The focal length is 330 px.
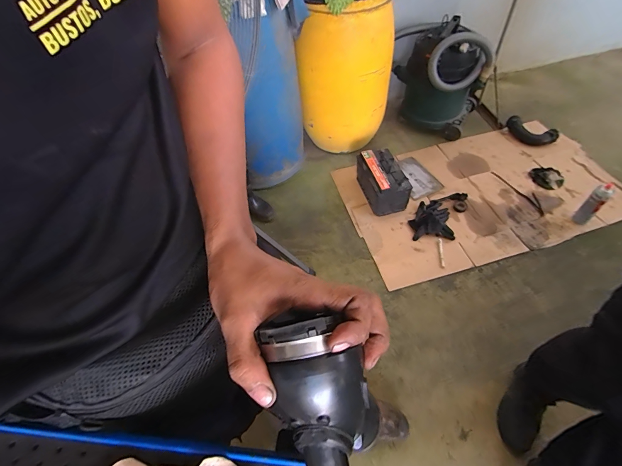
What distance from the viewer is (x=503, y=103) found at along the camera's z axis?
2108 millimetres

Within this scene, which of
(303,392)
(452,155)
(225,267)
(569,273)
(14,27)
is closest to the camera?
(14,27)

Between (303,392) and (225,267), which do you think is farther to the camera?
(225,267)

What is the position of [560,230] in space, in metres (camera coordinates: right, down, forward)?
(1.169, -0.011, 1.526)

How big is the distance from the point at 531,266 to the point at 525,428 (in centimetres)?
70.0

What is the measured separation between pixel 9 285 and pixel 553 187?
2074mm

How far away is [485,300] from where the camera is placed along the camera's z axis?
135.3cm

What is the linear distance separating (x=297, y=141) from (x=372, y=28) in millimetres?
589

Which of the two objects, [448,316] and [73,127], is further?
[448,316]

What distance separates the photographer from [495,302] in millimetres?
1346

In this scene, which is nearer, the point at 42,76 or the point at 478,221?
the point at 42,76

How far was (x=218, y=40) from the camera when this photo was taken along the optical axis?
343mm

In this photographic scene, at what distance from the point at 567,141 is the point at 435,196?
3.018 feet

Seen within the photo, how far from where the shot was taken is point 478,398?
113.6cm

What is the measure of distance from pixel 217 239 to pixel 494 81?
2.19m

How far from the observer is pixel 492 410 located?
1.11m

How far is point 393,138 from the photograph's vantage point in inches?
74.86

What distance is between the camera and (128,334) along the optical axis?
265 mm

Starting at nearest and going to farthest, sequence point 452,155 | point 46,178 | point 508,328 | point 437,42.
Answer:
1. point 46,178
2. point 508,328
3. point 437,42
4. point 452,155

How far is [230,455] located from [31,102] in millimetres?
268

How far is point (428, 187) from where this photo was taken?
170.2 centimetres

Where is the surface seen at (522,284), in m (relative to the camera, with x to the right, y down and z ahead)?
(0.904, 0.220, 1.391)

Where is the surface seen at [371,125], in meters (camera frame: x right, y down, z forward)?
(0.318, -0.563, 1.700)
